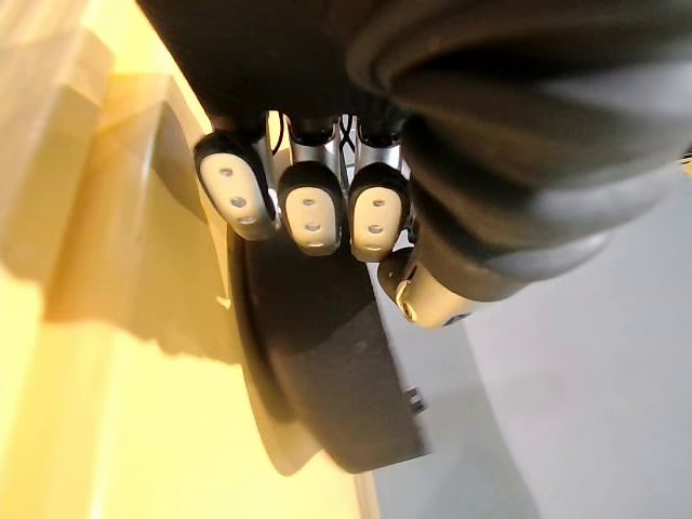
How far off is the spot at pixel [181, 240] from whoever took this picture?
80 mm

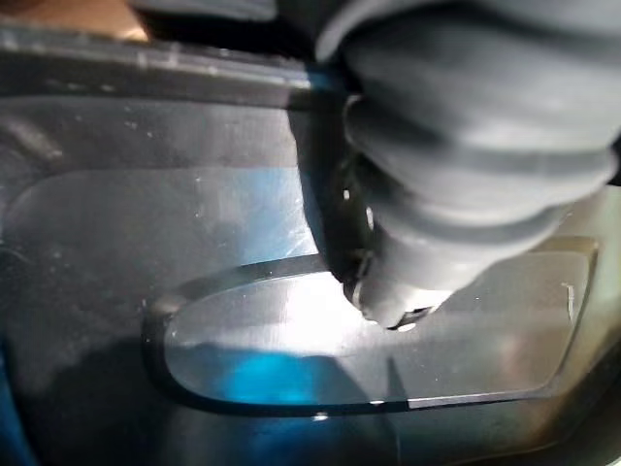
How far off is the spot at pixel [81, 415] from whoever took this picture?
110 mm

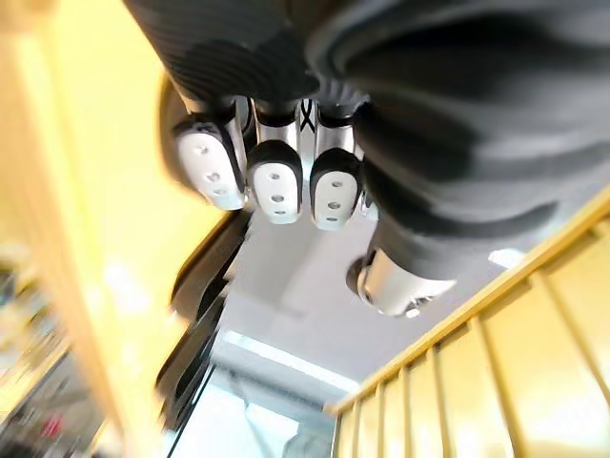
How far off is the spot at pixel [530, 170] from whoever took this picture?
58 mm

